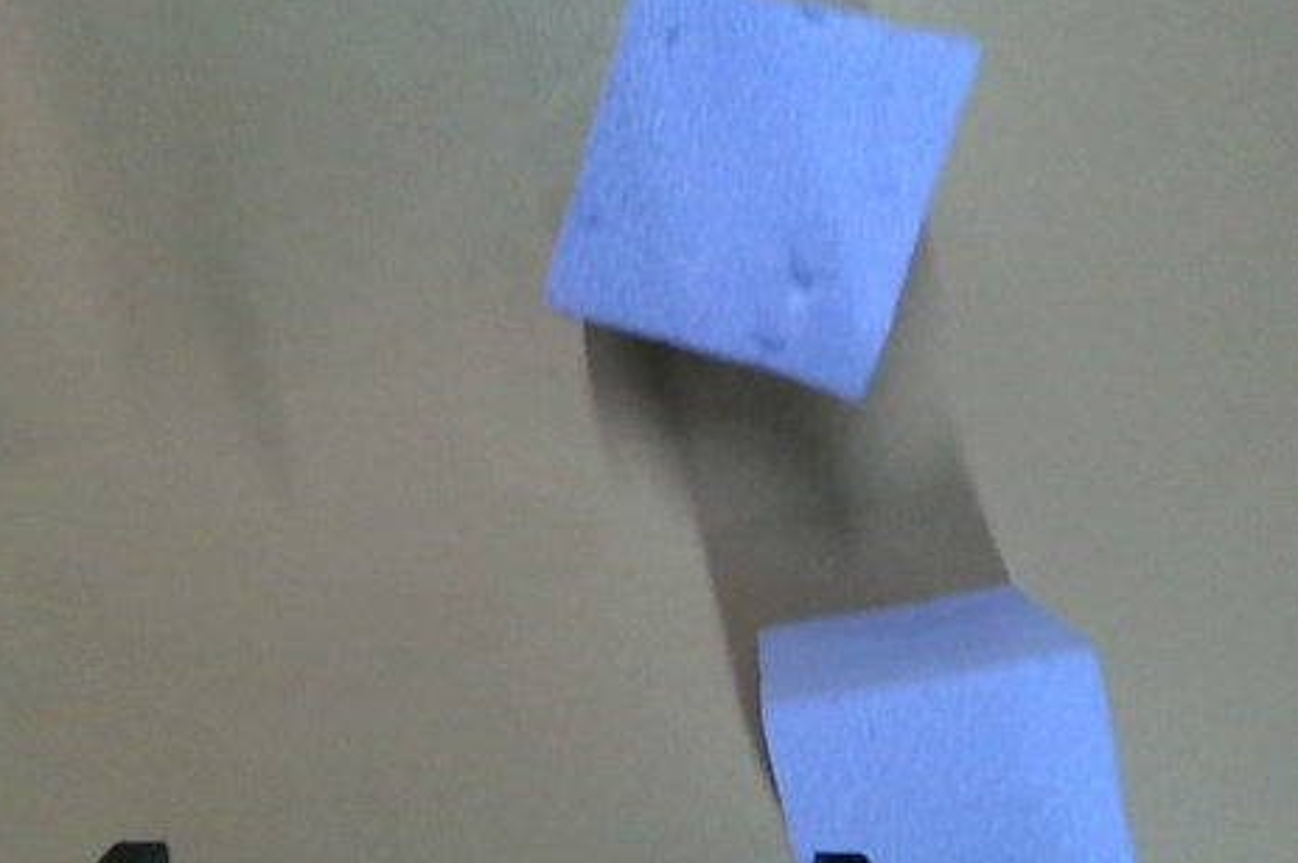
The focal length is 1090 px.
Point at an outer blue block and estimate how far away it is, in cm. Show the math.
Position in the image: (934, 729)
Endpoints: (788, 826), (1113, 768)
Span in the image = √((1113 - 788)² + (826 - 768)²) = 330 px
True span ≈ 5.7 cm
Distance = focal length × true span / span in the image = 1090 × 5.7 / 330 = 18.8 cm
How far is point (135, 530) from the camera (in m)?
0.275
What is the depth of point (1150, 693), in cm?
24.5
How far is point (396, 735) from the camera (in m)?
0.272
